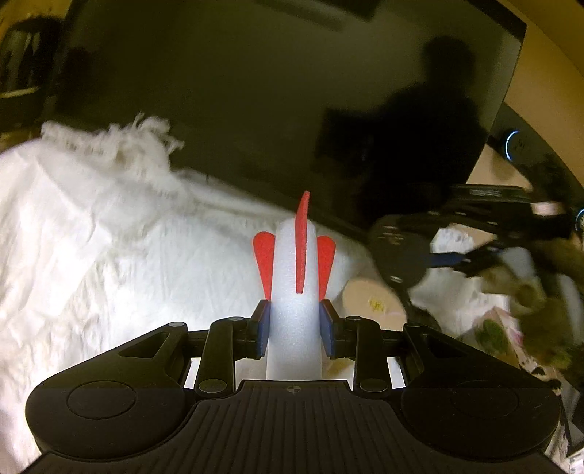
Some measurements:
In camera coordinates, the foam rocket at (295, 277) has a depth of 14 cm.
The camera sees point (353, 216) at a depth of 35 cm.
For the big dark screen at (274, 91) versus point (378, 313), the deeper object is the big dark screen at (274, 91).
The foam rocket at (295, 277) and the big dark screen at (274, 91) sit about 25 cm from each other.
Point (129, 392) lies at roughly 5 cm from the camera.
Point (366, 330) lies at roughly 9 cm from the camera.
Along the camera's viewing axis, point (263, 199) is 36 cm out.
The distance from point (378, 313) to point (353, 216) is 15 cm.
